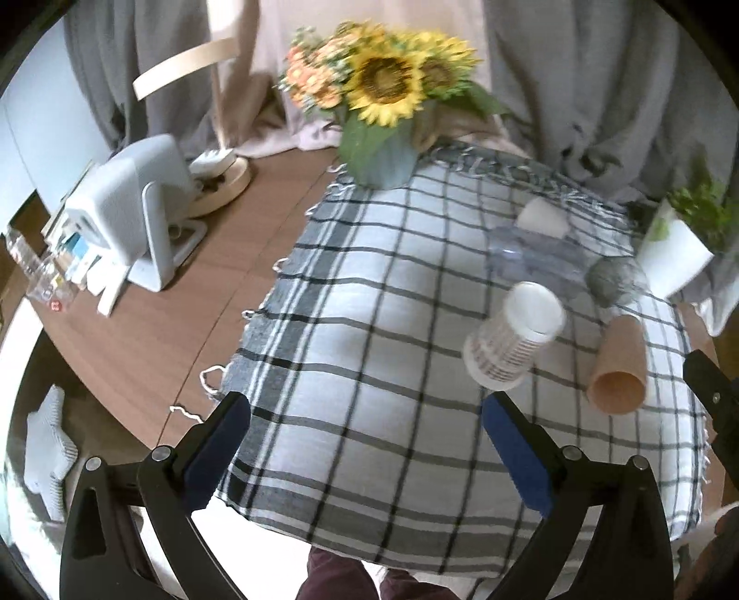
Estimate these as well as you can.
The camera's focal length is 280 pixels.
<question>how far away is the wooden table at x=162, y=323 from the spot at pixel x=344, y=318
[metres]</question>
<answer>0.242</answer>
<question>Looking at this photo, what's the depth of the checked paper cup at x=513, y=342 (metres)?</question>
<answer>0.199</answer>
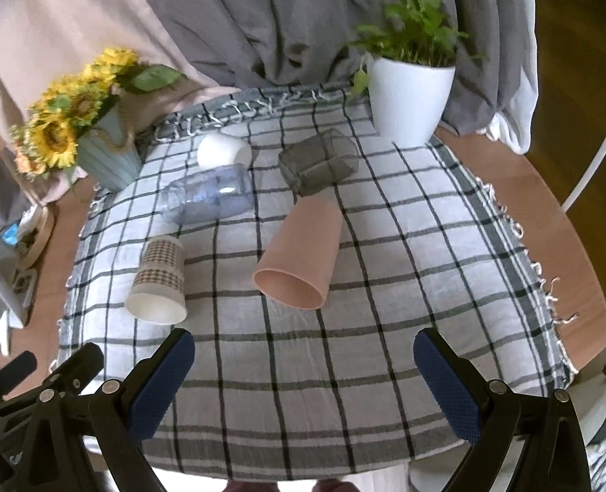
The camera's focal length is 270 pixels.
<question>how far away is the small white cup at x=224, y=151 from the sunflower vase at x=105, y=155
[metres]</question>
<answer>0.242</answer>
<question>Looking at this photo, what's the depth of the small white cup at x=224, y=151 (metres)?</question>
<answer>0.356</answer>
